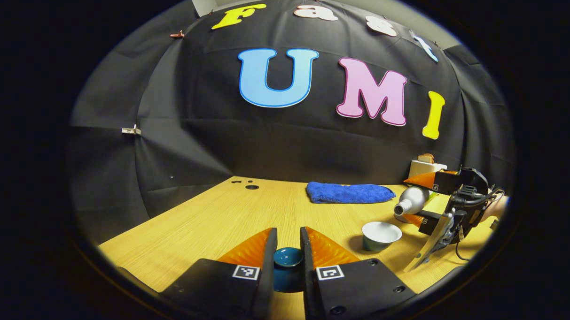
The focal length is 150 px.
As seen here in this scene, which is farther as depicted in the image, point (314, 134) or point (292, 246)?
point (314, 134)

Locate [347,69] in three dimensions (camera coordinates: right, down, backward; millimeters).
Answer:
(260, -441, -491)

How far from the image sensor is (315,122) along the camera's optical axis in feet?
1.903

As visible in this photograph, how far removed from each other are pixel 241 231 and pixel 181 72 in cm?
81.9

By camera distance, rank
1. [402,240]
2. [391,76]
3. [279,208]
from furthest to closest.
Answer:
[391,76] → [279,208] → [402,240]

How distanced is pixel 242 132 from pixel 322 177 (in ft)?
1.375

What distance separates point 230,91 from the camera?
21.01 inches

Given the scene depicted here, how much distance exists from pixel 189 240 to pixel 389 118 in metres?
0.833

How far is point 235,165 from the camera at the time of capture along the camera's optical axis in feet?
2.201

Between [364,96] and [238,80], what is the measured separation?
0.530 metres

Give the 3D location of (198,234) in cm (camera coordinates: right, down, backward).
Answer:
(-17.3, 16.7, -22.6)

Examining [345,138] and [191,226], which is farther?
[345,138]

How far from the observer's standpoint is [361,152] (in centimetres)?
60.9

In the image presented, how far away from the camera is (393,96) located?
1.646 ft

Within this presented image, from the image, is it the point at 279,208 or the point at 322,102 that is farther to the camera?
the point at 322,102

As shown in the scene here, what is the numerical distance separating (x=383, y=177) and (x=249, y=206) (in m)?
0.647

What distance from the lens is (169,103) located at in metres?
0.493

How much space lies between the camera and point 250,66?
0.496 metres

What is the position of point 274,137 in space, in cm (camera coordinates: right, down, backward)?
(-4.3, -10.7, -61.2)

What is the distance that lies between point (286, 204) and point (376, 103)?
0.592m

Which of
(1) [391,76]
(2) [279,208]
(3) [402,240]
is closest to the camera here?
(3) [402,240]

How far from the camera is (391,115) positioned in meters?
0.534

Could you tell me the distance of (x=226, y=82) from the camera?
0.520 m
